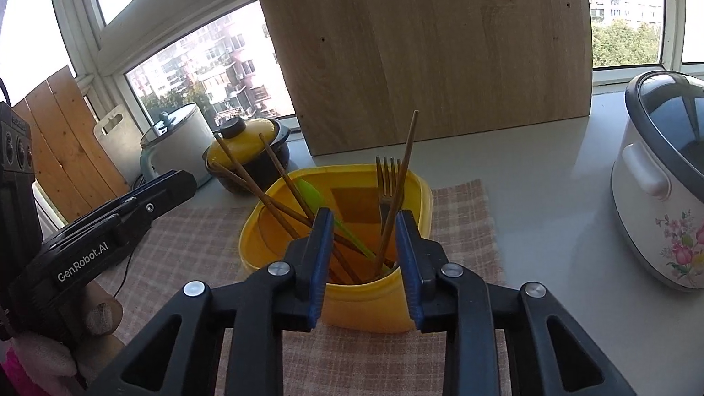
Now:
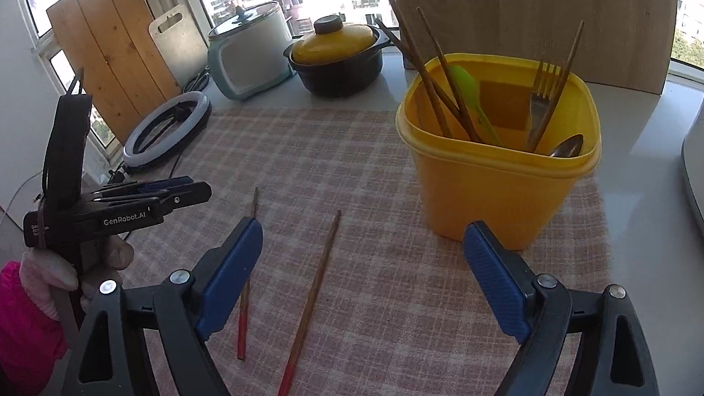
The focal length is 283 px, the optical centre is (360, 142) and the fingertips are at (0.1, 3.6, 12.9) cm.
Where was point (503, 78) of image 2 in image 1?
[349, 183]
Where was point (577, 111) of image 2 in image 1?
[420, 204]
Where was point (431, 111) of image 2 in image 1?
[281, 228]
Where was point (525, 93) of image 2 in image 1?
[373, 193]
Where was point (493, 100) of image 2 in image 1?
[349, 201]
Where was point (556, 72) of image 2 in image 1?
[395, 170]
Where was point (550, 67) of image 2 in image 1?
[389, 167]
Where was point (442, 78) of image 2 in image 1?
[288, 196]
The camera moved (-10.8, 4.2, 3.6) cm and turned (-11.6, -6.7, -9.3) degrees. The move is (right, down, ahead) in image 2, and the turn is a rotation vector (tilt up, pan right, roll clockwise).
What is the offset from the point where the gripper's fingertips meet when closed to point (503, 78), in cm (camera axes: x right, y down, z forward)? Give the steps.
Match in image 1: (349, 183)
Lens distortion: too large to triangulate
Depth ≈ 22.0 cm
Right of the camera ≈ 12.5 cm
Down from the camera ≈ -5.6 cm
From the fingertips = (right, down, depth) - fingertips = (12.5, -5.6, 22.0) - (0.1, 3.6, 12.9) = (12.4, -9.2, 9.1) cm
Would the fingertips close on that exact spot? no
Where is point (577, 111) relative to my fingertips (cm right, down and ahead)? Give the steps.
Match in image 1: (420, 204)
Lens distortion: too large to triangulate
Depth ≈ 17.3 cm
Right of the camera ≈ 17.1 cm
Down from the camera ≈ -2.4 cm
From the fingertips = (right, down, depth) - fingertips = (17.1, -2.4, 17.3) - (0.1, 3.6, 12.9) = (17.0, -6.0, 4.4) cm
Would the fingertips close on that exact spot? no
